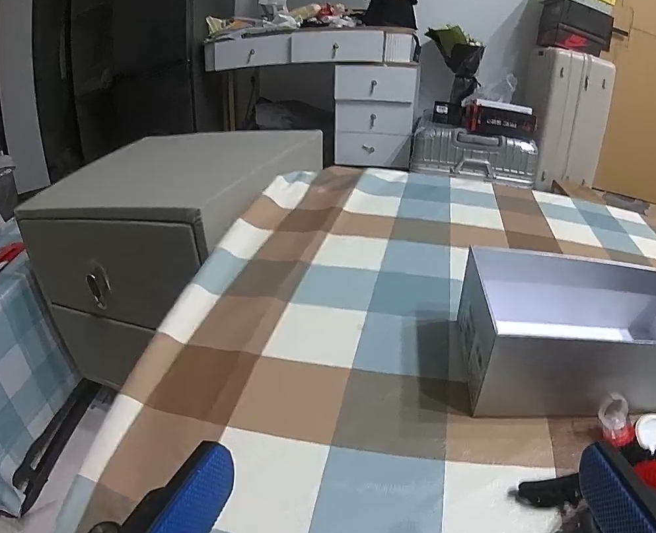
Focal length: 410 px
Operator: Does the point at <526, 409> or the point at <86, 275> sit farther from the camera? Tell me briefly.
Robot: The point at <86, 275> is farther.
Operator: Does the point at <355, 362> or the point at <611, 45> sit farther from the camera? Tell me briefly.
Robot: The point at <611, 45> is farther.
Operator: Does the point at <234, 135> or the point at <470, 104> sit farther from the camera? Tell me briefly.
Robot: The point at <470, 104> is farther.
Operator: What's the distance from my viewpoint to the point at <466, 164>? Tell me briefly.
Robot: Its depth is about 142.2 cm.
